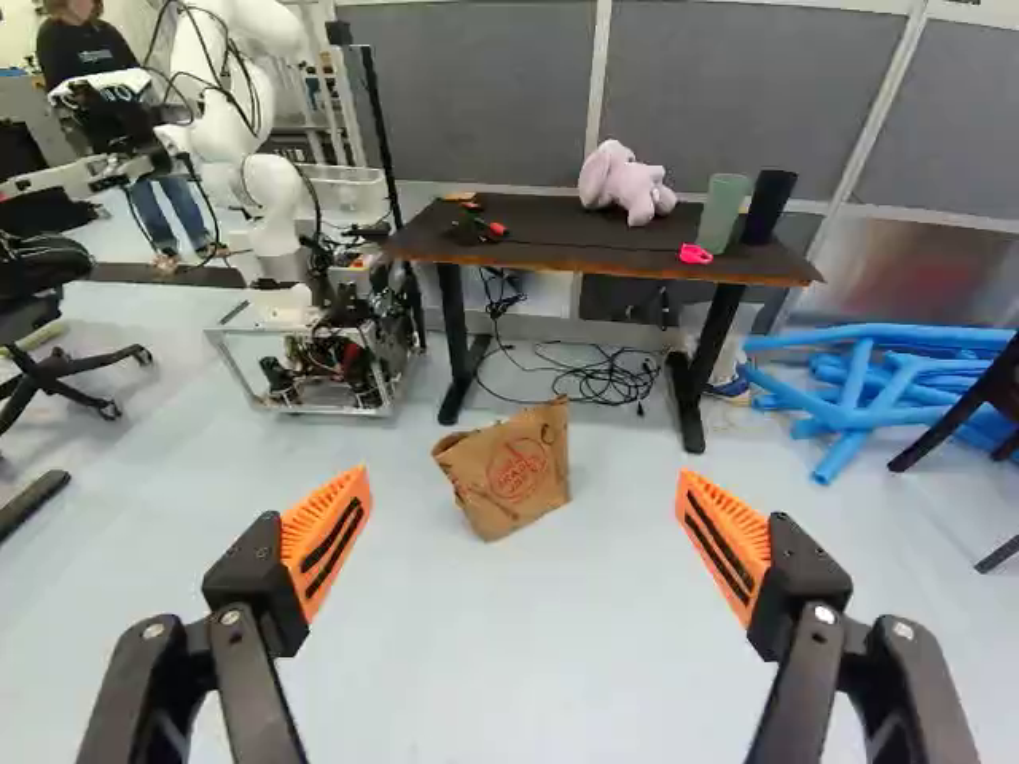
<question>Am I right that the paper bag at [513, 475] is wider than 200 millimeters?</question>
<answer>yes</answer>
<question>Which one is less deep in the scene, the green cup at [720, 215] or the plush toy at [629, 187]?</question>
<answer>the green cup</answer>
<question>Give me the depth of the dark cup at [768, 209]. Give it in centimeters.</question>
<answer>approximately 96.9 centimeters</answer>
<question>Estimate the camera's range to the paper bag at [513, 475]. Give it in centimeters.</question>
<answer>approximately 103.4 centimeters</answer>
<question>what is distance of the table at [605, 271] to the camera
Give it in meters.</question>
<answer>approximately 0.942 meters</answer>
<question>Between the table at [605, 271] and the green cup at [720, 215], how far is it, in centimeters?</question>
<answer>approximately 29.7 centimeters</answer>
